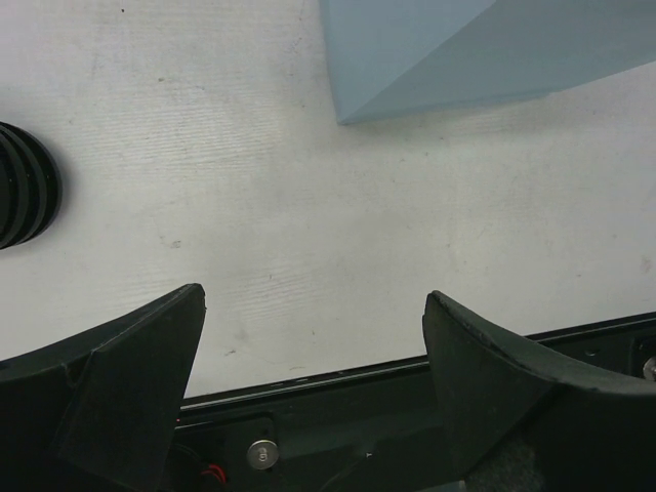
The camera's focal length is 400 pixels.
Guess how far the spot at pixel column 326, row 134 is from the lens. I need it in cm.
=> ~34.5 cm.
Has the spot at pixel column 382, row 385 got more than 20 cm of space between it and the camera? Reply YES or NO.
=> YES.
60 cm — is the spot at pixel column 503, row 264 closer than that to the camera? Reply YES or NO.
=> YES.
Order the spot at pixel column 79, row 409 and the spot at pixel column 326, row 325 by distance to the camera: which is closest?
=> The spot at pixel column 79, row 409.
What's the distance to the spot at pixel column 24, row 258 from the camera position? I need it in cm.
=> ~31.2 cm.
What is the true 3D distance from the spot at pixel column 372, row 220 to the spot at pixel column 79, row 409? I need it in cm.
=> ~30.9 cm.
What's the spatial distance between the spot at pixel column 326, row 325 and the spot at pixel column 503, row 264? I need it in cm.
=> ~18.7 cm.
